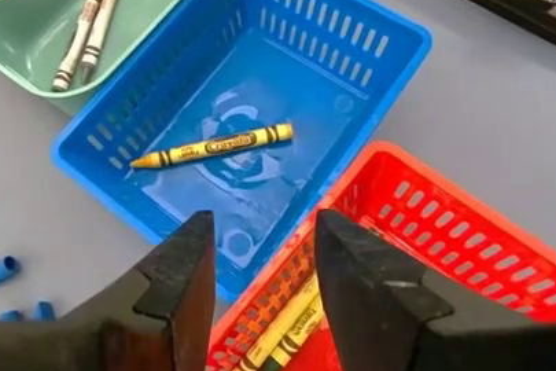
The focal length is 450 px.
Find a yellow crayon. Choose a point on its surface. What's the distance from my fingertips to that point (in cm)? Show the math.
Where the fingertips would meet: at (266, 236), depth ~ 10.9 cm
Yellow crayon: at (260, 136), depth ~ 24.7 cm
Ahead = object depth - fingertip depth = 24.7 - 10.9 = 13.8 cm
Right of the fingertips ~ 1.0 cm
Down from the fingertips ~ -3.1 cm
Straight-line distance = sqrt(ahead**2 + right**2 + down**2) = sqrt(13.8**2 + 1.0**2 + (-3.1)**2) = 14.2 cm
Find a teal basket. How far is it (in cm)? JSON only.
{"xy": [15, 29], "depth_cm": 27.1}
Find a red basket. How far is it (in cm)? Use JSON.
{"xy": [391, 194], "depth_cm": 20.0}
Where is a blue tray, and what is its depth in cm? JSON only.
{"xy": [275, 50], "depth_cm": 27.2}
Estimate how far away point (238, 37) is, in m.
0.274
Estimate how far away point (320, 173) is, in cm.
23.9
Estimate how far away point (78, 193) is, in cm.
25.5
